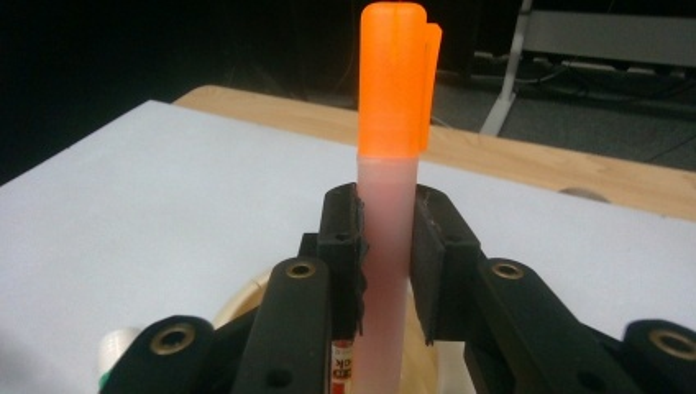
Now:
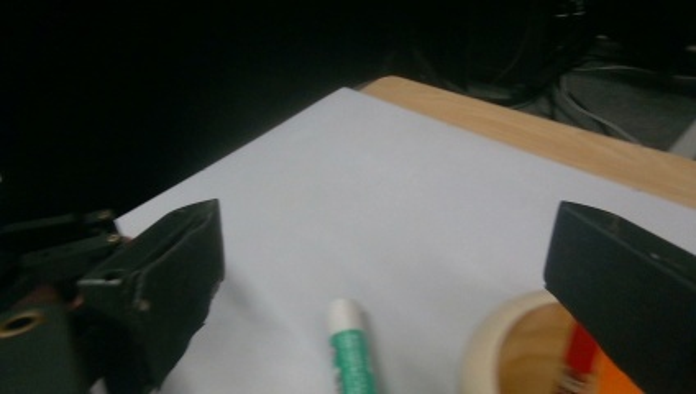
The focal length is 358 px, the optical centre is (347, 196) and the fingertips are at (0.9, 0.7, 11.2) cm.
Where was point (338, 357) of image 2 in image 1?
out of view
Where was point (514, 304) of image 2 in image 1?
[251, 284]
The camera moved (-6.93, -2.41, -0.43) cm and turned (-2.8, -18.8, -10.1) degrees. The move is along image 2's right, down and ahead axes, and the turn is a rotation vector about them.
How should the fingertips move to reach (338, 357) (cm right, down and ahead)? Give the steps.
In image 1: out of view, so can't triangulate
Depth by eye ≈ 23.3 cm
Right of the camera = (x - centre x) × depth / focal length = (338 - 347) × 23.3 / 358 = -0.6 cm
Down from the camera = (y - centre y) × depth / focal length = (357 - 196) × 23.3 / 358 = 10.5 cm
From the fingertips = (right, down, depth) - fingertips = (-0.6, 10.5, 23.3) - (0.9, 0.7, 11.2) = (-1.5, 9.8, 12.1) cm
Is that point where the fingertips would close? no
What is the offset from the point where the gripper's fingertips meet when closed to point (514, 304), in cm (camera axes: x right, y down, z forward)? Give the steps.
In image 1: (251, 284)
Lens distortion: small
Corrected for the turn = (251, 284) rotated by (2.8, 18.8, 10.1) degrees = (359, 255)
Shift in x = 359 - 514 = -155 px
Pixels from centre = 359 - 347 = 12 px
Depth = (focal length × move right - pixels from centre × move ahead) / shift = (358 × (-6.93) - 12 × (-0.43)) / (-155) = (-2480.94 - (-5.16)) / (-155) = -2475.78 / (-155) = 16.0 cm
Right of the camera = (x - centre x) × depth / focal length = (514 - 347) × 16.0 / 358 = 7.5 cm
Down from the camera = (y - centre y) × depth / focal length = (304 - 196) × 16.0 / 358 = 4.8 cm
From the fingertips = (right, down, depth) - fingertips = (7.5, 4.8, 16.0) - (0.9, 0.7, 11.2) = (6.6, 4.1, 4.8) cm
Is that point where the fingertips would close? no
